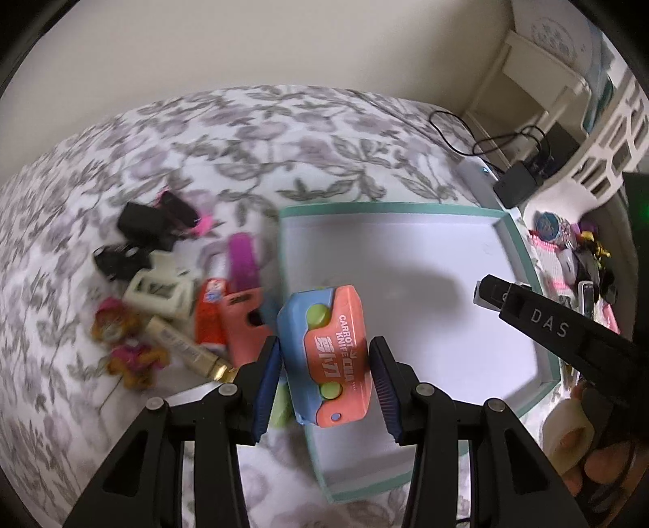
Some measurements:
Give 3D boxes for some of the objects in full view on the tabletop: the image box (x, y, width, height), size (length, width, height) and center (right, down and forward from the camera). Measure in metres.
white plastic clip: [123, 251, 72, 69], [0.057, 0.049, 0.028], [-0.129, 0.018, 0.171] m

